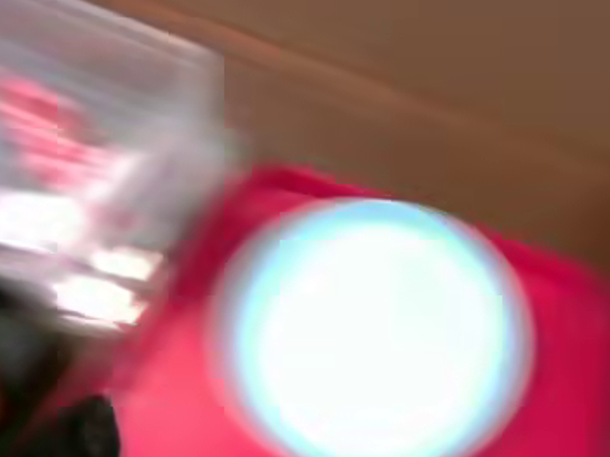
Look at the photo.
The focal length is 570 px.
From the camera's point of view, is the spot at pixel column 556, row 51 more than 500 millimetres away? nope
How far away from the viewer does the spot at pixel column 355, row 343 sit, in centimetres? 37.0
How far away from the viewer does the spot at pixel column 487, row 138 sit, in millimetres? 448
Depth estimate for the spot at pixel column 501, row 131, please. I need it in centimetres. 45.0
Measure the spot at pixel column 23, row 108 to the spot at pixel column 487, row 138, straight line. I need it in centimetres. 37.8
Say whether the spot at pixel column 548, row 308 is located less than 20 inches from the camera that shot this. yep
